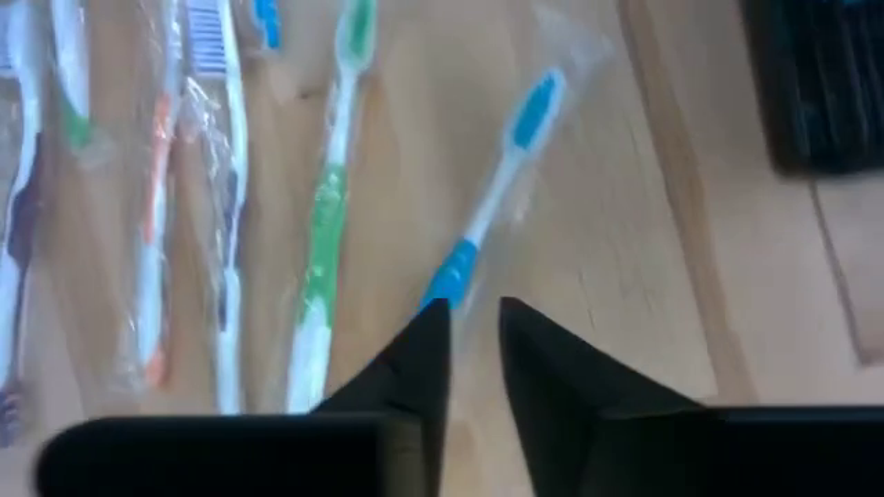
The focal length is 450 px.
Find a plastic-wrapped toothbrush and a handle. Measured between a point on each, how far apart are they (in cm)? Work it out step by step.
Plastic-wrapped toothbrush: pixel (22, 220), depth ≈ 18.6 cm
Handle: pixel (449, 285), depth ≈ 16.1 cm
Difference in the image plane ≈ 17.9 cm
Depth difference = 18.6 - 16.1 = 2.5 cm
Straight-line distance = sqrt(difference in the image plane^2 + depth difference^2) = sqrt(17.9^2 + 2.5^2) = 18.1 cm
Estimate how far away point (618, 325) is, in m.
0.161
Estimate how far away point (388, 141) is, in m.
0.171
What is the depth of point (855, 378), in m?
0.151
